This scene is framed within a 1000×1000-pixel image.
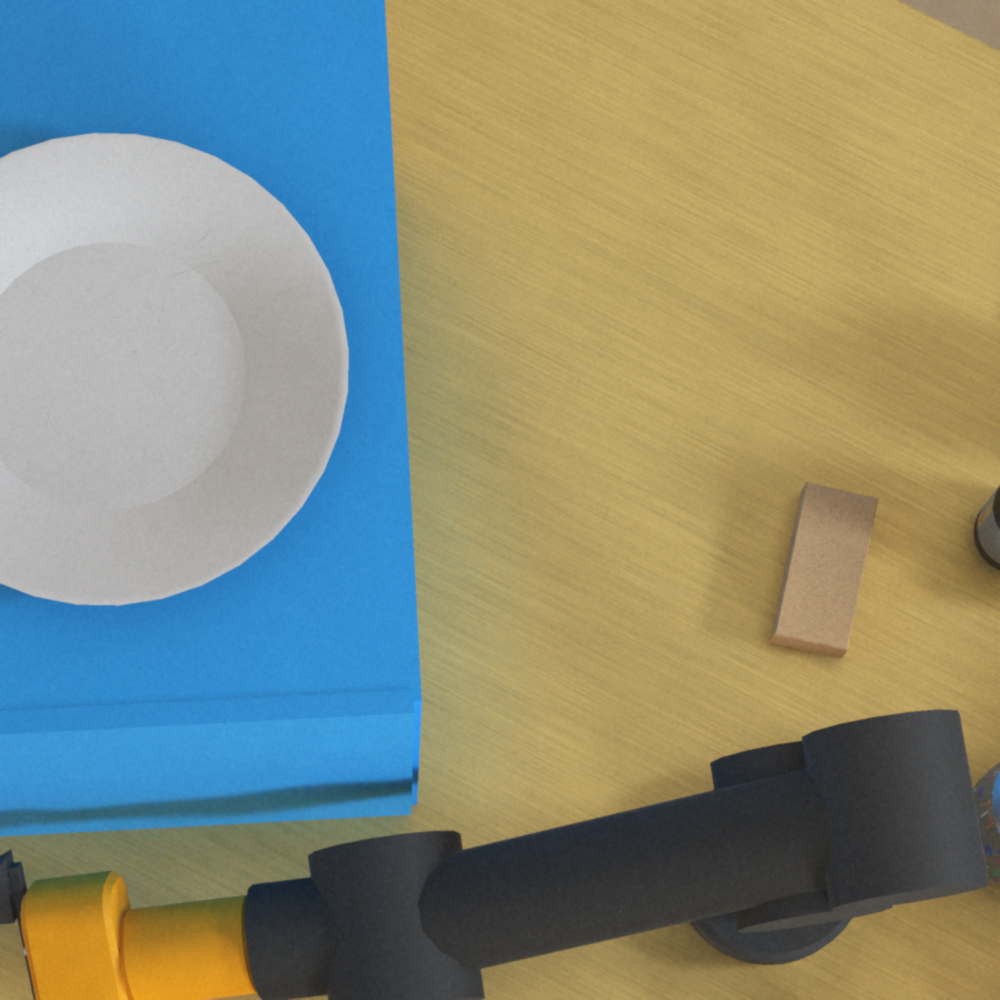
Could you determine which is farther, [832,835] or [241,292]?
[832,835]

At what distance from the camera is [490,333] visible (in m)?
2.11

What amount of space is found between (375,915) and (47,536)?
0.31m

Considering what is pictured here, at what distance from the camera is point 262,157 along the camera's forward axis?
171.9cm

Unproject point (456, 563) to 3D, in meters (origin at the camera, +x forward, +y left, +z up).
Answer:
(2.082, 0.023, -0.034)

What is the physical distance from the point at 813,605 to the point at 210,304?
0.48m

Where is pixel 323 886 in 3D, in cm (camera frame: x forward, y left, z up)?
(189.7, 8.7, -19.0)

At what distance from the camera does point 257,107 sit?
1.72 metres

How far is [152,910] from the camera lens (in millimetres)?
1921

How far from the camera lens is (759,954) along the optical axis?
2012 millimetres

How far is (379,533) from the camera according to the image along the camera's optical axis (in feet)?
5.54

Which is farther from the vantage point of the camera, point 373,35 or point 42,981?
point 42,981

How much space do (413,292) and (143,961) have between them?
1.375ft

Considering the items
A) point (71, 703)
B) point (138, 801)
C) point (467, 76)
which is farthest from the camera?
point (467, 76)

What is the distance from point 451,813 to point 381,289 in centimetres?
43.5

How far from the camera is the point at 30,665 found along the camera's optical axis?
1.67m

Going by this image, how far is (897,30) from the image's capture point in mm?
2147

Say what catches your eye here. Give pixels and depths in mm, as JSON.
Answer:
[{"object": "box", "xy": [824, 570], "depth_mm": 2056}]
